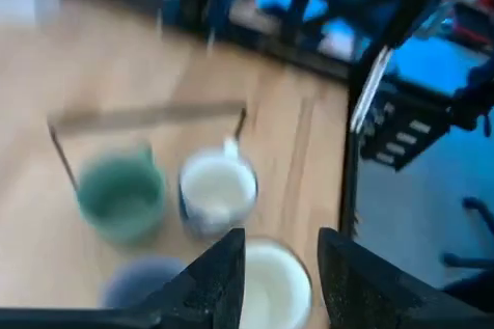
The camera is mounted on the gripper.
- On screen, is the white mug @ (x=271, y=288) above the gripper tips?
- No.
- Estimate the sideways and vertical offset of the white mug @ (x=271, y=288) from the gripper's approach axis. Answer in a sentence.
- In gripper coordinates, pointing the fingers straight at the white mug @ (x=271, y=288) calls for a shift of 0.7 inches right and 8.6 inches down.
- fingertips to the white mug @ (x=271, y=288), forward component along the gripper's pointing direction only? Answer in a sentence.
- Depth-wise, along the approach, the white mug @ (x=271, y=288) lies in front of the fingers by 10.3 inches.
